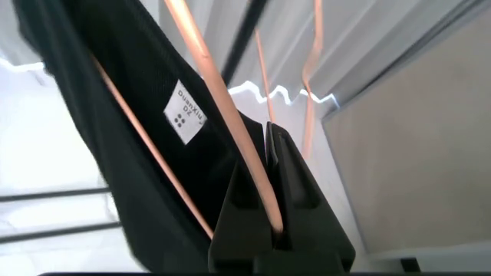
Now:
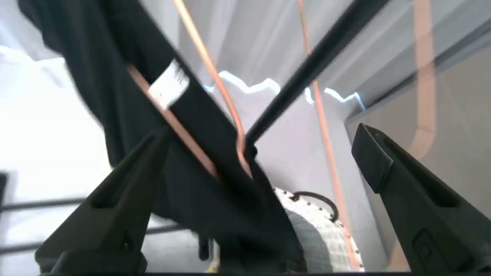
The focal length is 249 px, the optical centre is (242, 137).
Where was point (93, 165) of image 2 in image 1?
[74, 161]
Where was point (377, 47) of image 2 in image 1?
[343, 46]
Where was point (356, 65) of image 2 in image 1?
[326, 64]
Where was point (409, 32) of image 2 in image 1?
[370, 31]
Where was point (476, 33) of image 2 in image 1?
[428, 33]
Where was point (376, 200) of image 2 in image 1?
[353, 193]
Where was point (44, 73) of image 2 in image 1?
[26, 73]
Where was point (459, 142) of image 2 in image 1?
[422, 130]
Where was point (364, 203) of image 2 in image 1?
[341, 195]
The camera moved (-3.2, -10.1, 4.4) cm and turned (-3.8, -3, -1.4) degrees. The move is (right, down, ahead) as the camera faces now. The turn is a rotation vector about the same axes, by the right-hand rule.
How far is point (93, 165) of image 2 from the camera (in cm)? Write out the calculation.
In image 1: (74, 161)
Lens distortion: small
Without the rotation = (74, 161) rotated by (3.8, 3, 1.4) degrees = (93, 140)
Disparity in y = 140 − 165 = -25 px
Pixels from centre = 140 − 137 = 3 px
Depth = (focal length × move down − pixels from centre × move ahead) / disparity = (249 × (-10.1) − 3 × 4.4) / (-25) = (-2514.9 − 13.2) / (-25) = -2528.1 / (-25) = 101.1 cm
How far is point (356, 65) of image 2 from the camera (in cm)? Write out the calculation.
In image 1: (326, 64)
Lens distortion: small
Without the rotation = (326, 64) rotated by (3.8, 3, 1.4) degrees = (345, 46)
Disparity in y = 46 − 65 = -19 px
Pixels from centre = 46 − 137 = -91 px
Depth = (focal length × move down − pixels from centre × move ahead) / disparity = (249 × (-10.1) − (-91) × 4.4) / (-19) = (-2514.9 − (-400.4)) / (-19) = -2114.5 / (-19) = 111.3 cm
